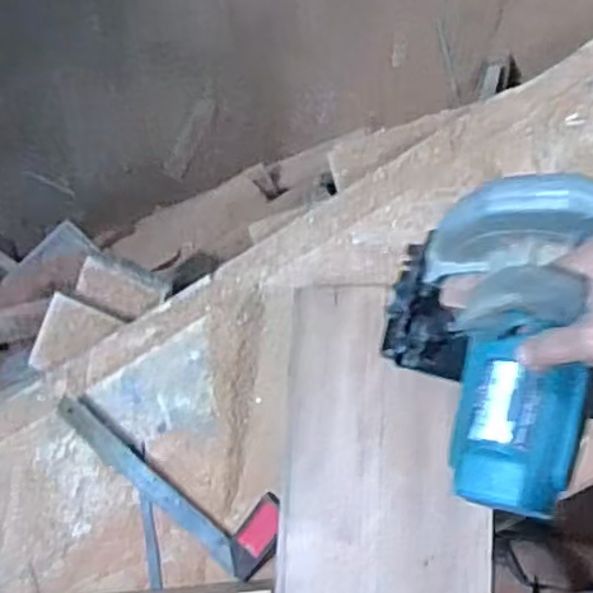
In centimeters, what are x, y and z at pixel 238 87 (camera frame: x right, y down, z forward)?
(-12.2, -48.3, 196.5)

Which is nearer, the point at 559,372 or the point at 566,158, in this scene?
the point at 559,372

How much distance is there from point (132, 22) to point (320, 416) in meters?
1.432

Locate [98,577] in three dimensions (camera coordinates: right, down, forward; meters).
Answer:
(-0.242, 0.350, 0.961)

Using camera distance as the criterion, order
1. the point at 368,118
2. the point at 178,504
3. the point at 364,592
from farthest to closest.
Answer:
the point at 368,118 → the point at 178,504 → the point at 364,592

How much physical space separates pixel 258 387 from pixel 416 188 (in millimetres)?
288

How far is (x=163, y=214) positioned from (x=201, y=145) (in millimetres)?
417

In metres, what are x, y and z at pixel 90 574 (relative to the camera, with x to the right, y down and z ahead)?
(-0.251, 0.346, 0.960)

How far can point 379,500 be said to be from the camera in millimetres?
752

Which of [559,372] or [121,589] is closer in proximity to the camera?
[559,372]

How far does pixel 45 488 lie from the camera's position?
985 millimetres

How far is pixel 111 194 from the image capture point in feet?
6.568

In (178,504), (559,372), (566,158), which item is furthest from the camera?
(178,504)

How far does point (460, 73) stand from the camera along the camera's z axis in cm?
177.3

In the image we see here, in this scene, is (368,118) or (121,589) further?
(368,118)

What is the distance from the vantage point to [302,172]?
1528mm

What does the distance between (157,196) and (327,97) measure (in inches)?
18.65

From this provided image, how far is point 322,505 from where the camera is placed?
2.532 ft

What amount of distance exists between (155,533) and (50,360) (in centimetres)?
31.9

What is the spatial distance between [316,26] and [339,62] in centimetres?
9.8

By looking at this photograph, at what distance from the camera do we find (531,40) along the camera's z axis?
5.545 feet

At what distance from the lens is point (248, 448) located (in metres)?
0.902

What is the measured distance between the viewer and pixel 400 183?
2.898ft
